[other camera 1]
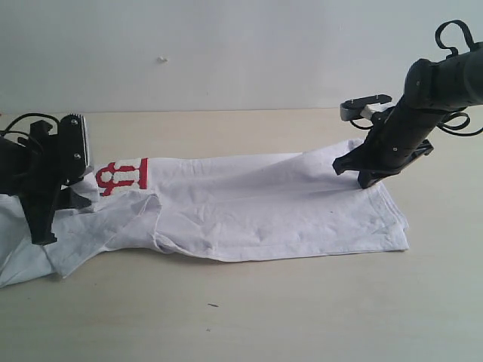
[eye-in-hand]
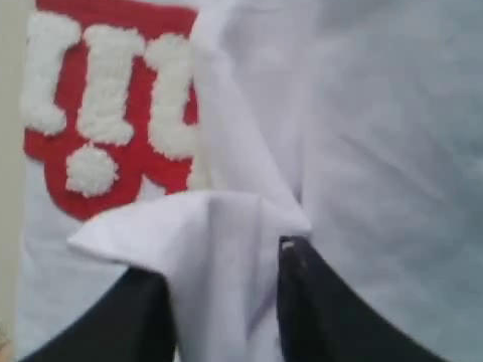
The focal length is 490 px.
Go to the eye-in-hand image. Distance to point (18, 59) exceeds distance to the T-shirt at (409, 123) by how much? About 11.4 cm further away.
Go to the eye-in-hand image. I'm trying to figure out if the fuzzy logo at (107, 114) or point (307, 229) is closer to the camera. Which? Point (307, 229), it seems.
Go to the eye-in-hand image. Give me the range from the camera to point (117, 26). 18.4 cm from the camera.
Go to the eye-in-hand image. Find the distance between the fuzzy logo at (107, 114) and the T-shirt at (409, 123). The distance is about 11.2 cm.
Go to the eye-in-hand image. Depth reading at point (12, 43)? It's 24.3 cm away.
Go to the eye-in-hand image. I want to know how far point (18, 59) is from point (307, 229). It's about 17.9 cm.
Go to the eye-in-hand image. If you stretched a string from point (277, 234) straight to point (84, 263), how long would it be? That's roughly 9.5 cm.
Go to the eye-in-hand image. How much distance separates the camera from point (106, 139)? Somewhere near 18.8 cm.
